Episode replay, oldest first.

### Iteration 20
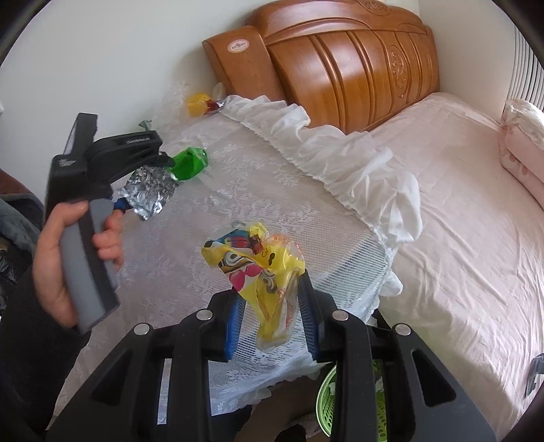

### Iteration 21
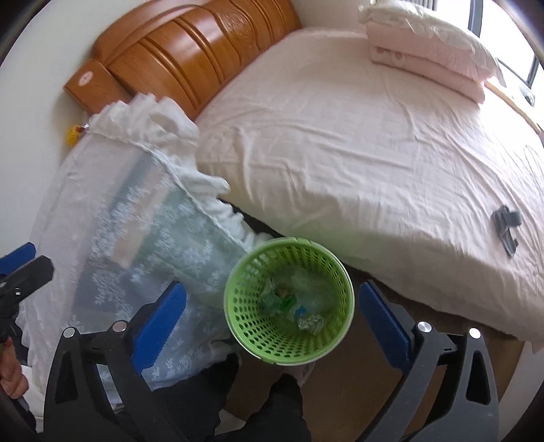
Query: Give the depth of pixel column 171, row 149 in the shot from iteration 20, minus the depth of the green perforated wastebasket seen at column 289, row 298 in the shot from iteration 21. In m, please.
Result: -0.180
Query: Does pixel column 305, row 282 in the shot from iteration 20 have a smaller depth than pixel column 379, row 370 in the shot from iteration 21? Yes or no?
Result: Yes.
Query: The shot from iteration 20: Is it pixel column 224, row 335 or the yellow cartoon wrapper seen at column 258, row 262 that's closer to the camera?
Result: pixel column 224, row 335
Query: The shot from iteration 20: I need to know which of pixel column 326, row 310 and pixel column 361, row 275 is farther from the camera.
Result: pixel column 361, row 275
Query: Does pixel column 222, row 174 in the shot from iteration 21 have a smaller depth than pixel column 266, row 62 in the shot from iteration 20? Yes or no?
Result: No.
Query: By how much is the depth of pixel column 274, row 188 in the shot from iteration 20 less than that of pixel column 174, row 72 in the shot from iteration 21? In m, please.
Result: 0.310
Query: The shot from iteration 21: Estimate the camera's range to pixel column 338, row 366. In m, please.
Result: 0.745
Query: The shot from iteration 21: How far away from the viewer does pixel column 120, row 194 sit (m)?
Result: 0.236
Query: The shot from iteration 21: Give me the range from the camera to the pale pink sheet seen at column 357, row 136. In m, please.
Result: 0.550
